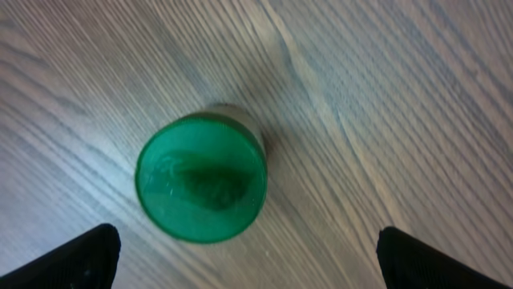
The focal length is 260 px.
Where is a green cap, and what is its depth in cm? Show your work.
Pixel: (202, 169)
Edges: (135, 177), (266, 177)
Size in the image = 266 − 135 = 131 px
Actual size ≈ 6.3 cm
Depth = focal length × actual size ÷ size in the image = 260 × 6.3 ÷ 131 = 12.5 cm
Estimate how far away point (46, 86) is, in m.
0.202
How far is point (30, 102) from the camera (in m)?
0.205
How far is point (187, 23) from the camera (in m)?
0.191
